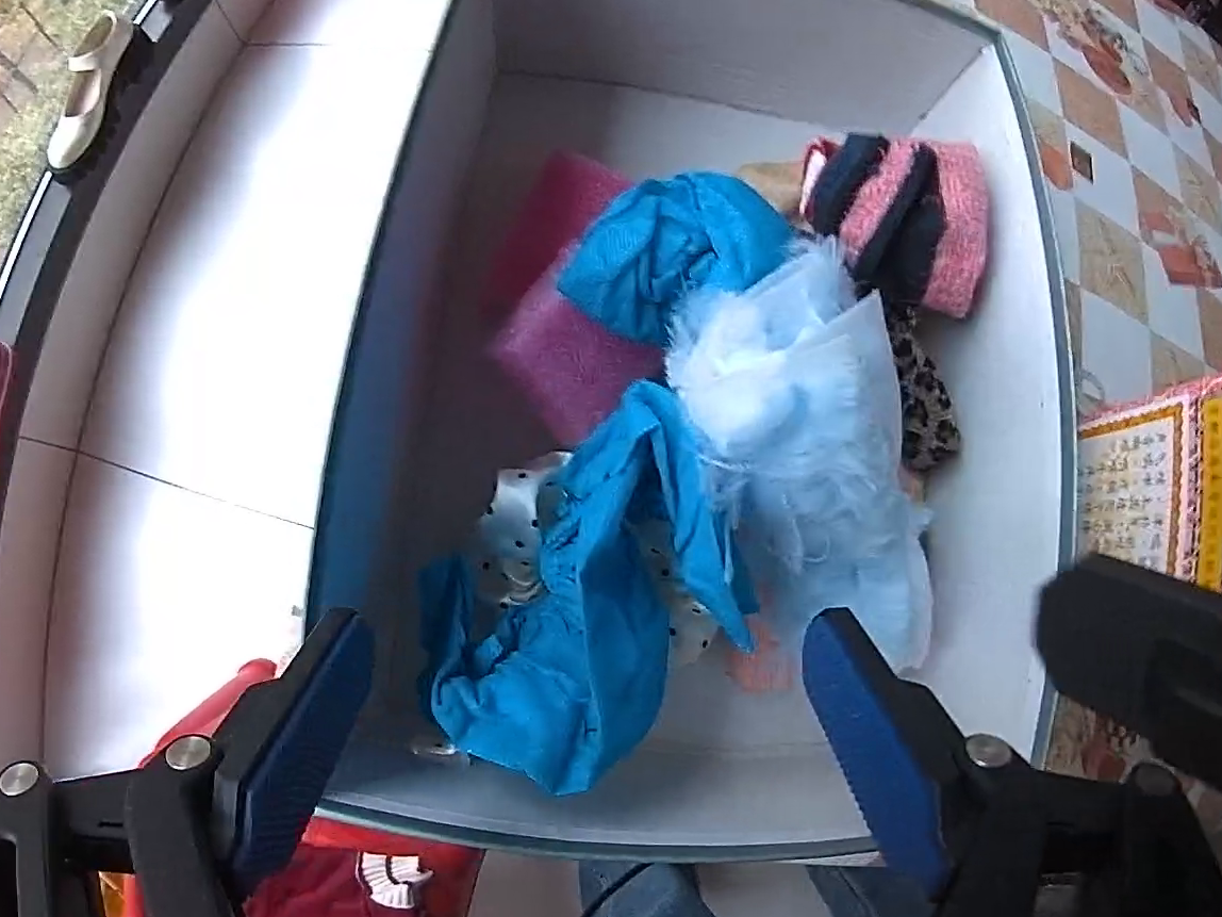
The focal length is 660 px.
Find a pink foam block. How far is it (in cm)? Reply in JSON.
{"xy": [571, 192], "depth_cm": 23.5}
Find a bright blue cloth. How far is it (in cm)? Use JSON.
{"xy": [552, 697], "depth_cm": 15.5}
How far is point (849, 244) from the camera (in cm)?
18.7
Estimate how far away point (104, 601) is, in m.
0.734
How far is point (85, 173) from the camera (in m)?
0.628
